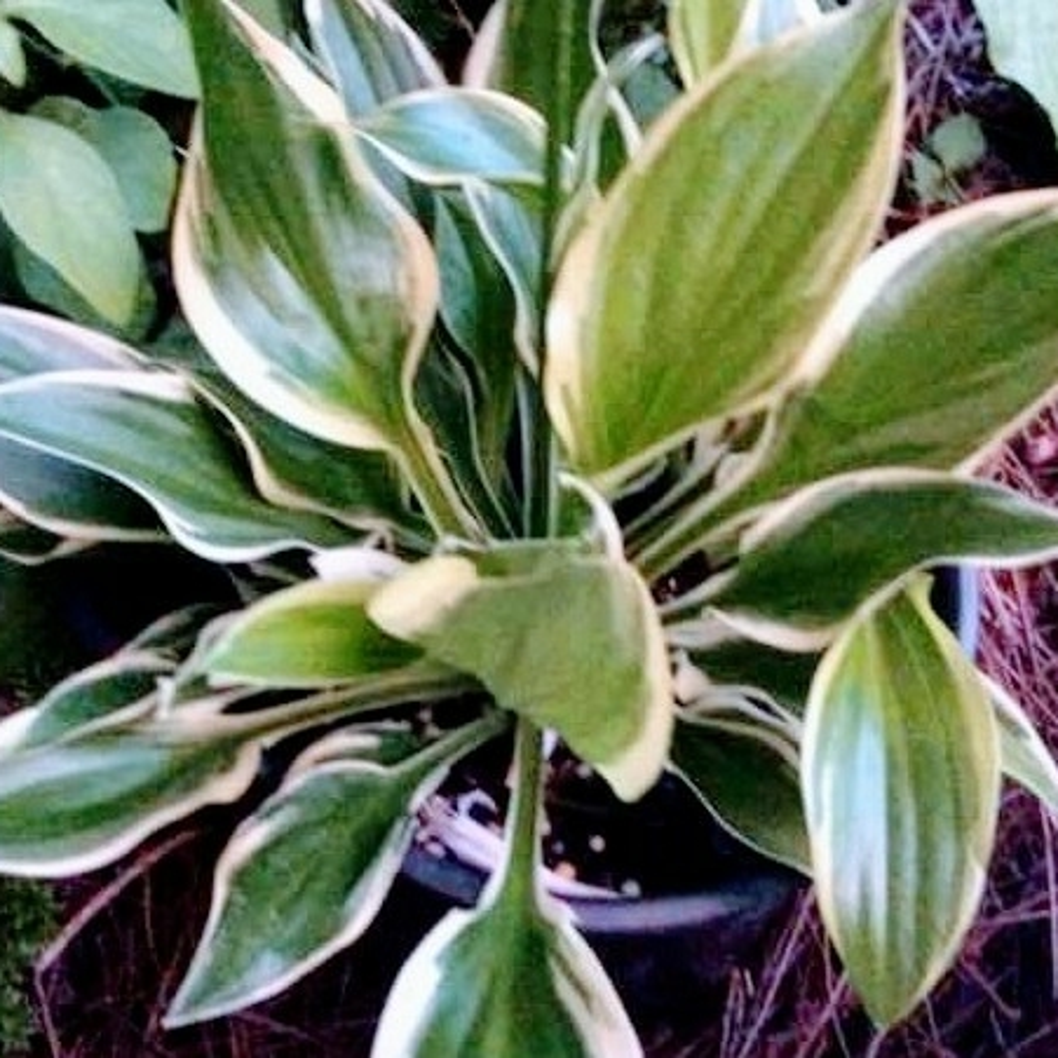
Guess how far the green leaf at <897, 801> is from the lens.
1.046 m
Guess how far the surface at <833, 822> is from the lens.
1.035 m
Guess how far the leaf stem at <524, 817> is from the lens.
1.126 m
Guess how far the black plastic pot is from the lens.
1.155 m
Guess how far the surface at <104, 252> is from the lens.
1.125 m
Guess how far the surface at <198, 878> is from the lens.
1.301 m
